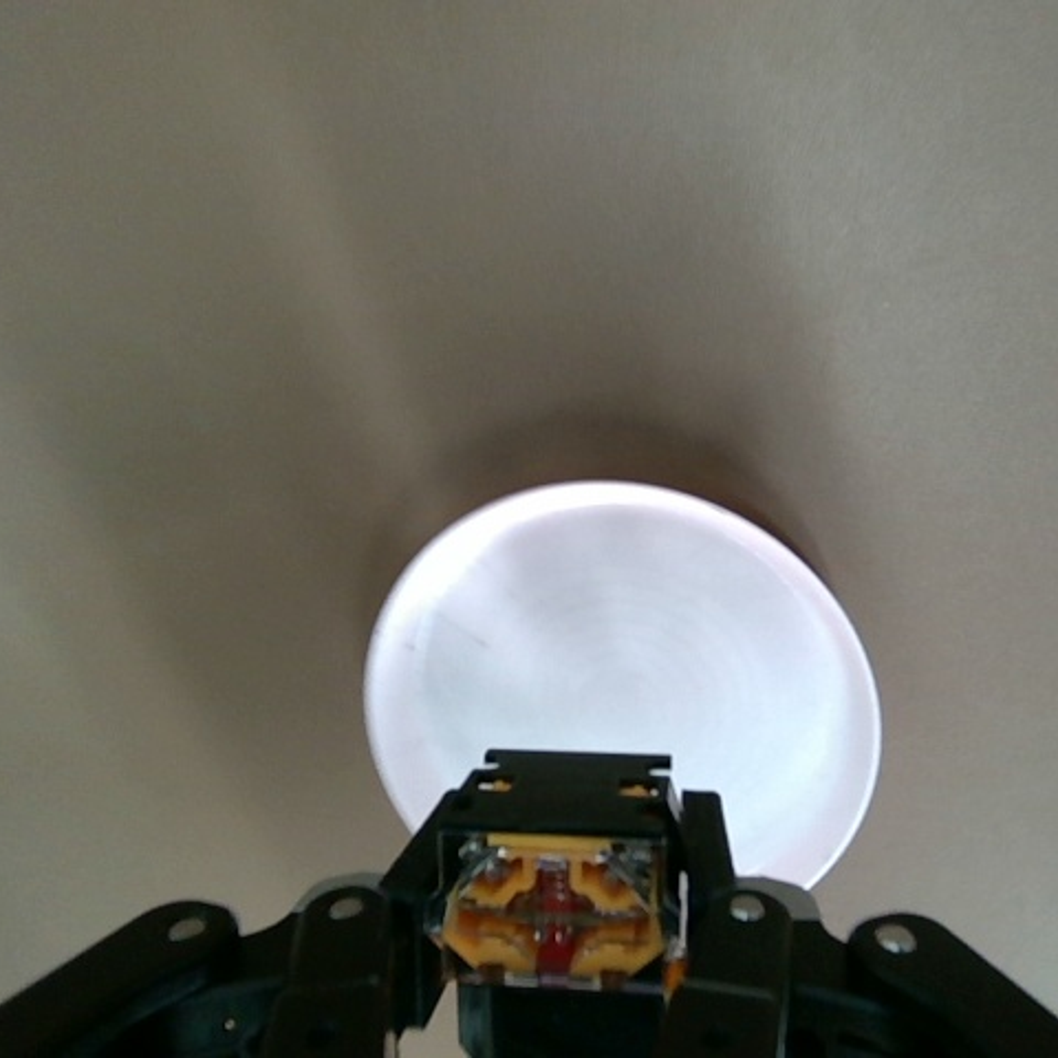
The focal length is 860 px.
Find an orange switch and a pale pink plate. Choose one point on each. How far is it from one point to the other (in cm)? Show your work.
Orange switch: pixel (556, 909), depth ~ 12.0 cm
Pale pink plate: pixel (624, 642), depth ~ 31.2 cm
Offset in the image plane ~ 1.4 cm
Depth offset = 31.2 - 12.0 = 19.2 cm
Distance = sqrt(offset in the image plane**2 + depth offset**2) = sqrt(1.4**2 + 19.2**2) = 19.3 cm
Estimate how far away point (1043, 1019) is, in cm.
9.5
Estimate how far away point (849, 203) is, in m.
0.262
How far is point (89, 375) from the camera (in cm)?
31.5
